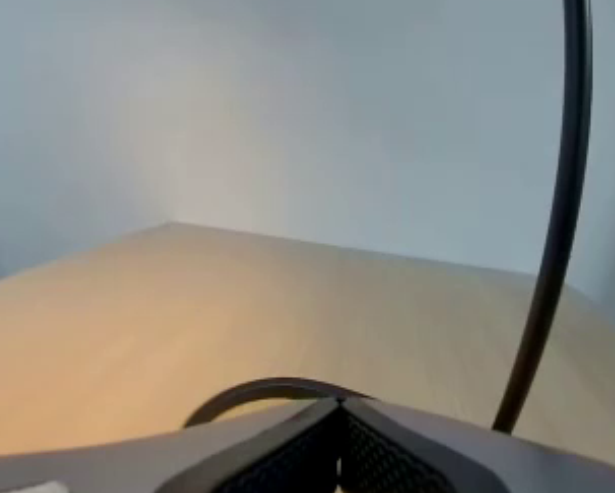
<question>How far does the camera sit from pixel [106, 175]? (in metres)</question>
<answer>0.751</answer>
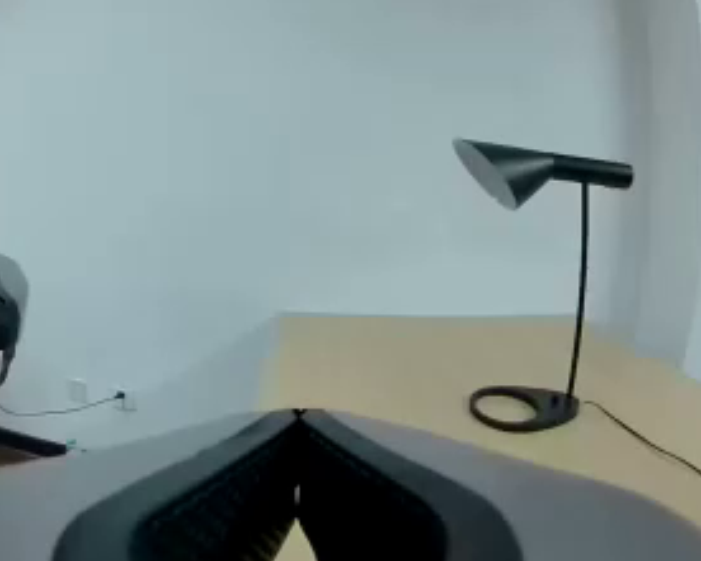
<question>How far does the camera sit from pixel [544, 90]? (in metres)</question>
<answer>1.049</answer>
